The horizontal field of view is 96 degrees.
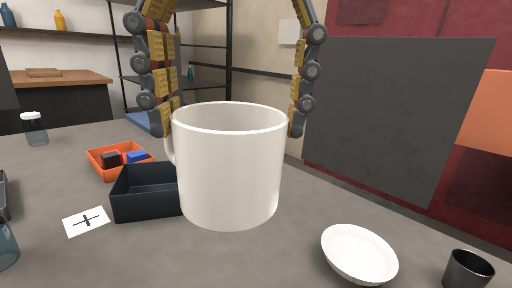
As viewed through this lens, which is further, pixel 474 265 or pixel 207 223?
pixel 474 265

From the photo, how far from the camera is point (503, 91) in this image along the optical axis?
0.93 m

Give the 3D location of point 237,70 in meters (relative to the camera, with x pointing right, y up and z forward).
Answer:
(-0.246, 0.978, 3.069)

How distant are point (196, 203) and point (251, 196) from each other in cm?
4.5

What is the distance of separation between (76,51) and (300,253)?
3.43 meters

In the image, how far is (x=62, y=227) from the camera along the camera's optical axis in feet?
1.92

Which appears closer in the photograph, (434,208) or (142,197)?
(142,197)

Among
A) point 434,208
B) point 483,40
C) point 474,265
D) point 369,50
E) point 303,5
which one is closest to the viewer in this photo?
point 303,5

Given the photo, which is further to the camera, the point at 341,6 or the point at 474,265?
the point at 341,6

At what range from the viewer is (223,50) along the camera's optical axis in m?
3.32

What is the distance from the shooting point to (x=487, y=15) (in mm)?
1431

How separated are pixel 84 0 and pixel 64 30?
0.45 meters

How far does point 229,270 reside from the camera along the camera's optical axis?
49.7 centimetres

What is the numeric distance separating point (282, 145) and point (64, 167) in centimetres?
99.6

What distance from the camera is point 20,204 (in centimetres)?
65.5

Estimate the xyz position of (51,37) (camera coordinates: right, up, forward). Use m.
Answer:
(-2.276, 1.185, 2.568)

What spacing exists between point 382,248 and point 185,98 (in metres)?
3.92

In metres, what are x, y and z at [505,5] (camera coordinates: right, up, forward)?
(1.484, 0.824, 1.373)

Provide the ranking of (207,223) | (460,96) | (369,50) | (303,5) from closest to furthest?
(303,5) → (207,223) → (460,96) → (369,50)

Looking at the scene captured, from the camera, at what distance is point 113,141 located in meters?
1.10

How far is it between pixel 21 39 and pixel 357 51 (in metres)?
3.34

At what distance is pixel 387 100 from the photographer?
27.89 inches

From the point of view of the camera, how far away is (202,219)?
0.616 feet
